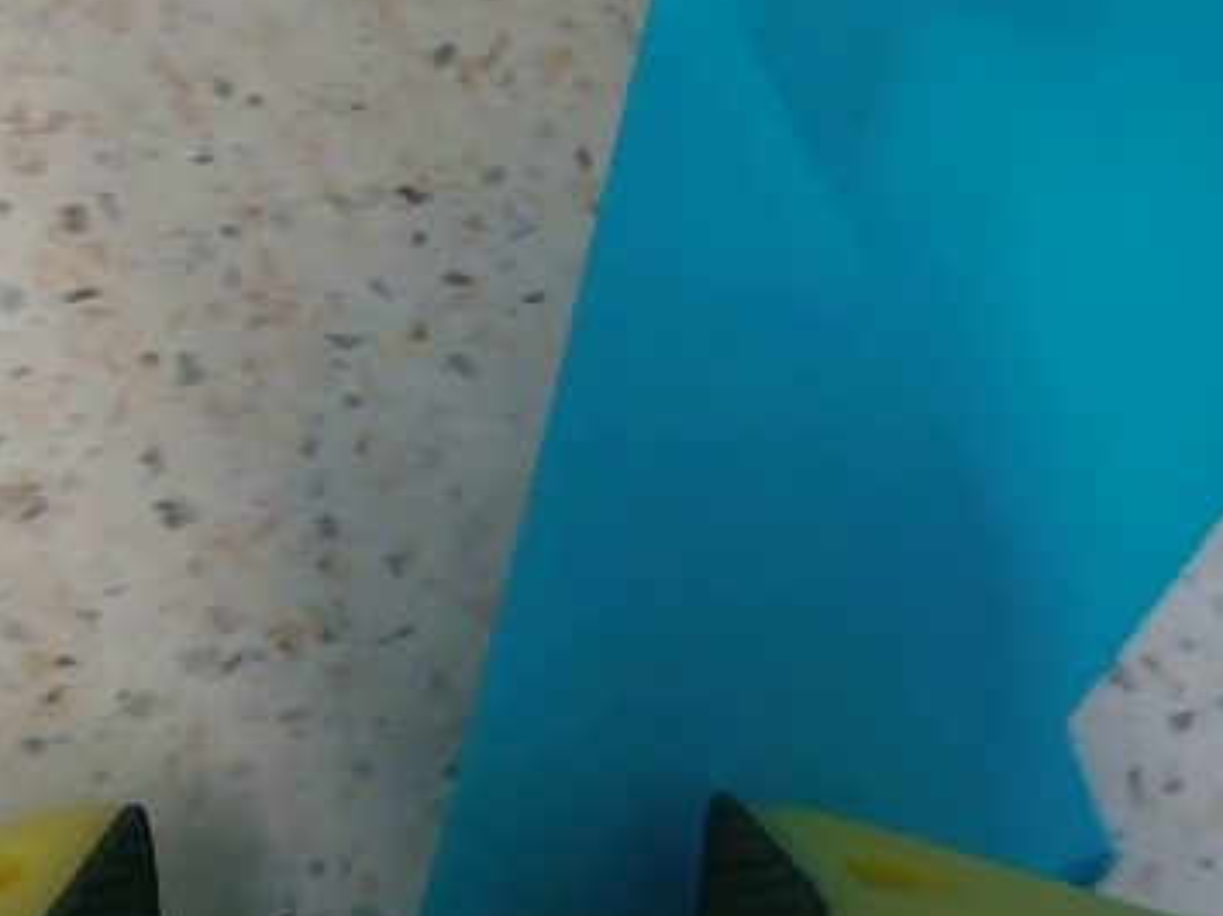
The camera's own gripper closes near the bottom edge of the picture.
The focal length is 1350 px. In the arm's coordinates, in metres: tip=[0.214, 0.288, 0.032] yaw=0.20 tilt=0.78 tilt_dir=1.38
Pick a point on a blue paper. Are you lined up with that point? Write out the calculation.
Blue paper: pixel (976, 270)
Spot straight below the gripper: (425, 870)
Error right in the image ≈ 0.055 m
Error up in the image ≈ 0.050 m
Image right, in the arm's axes = (cos(yaw), sin(yaw)) = (cos(0.20), sin(0.20)) = (0.980, 0.199)
Image up, in the arm's axes = (-sin(yaw), cos(yaw)) = (-0.199, 0.980)
Move = error right * image right + error up * image up = 0.055 * (0.980, 0.199) + 0.050 * (-0.199, 0.980) = (0.044, 0.060) m
Target = tip + move = (0.214, 0.288) + (0.044, 0.060) = (0.258, 0.348) m
Length of the move = sqrt(0.044^2 + 0.060^2) = 0.074 m
Lined up (within 0.02 m)? 0.074 >= 0.02, so no
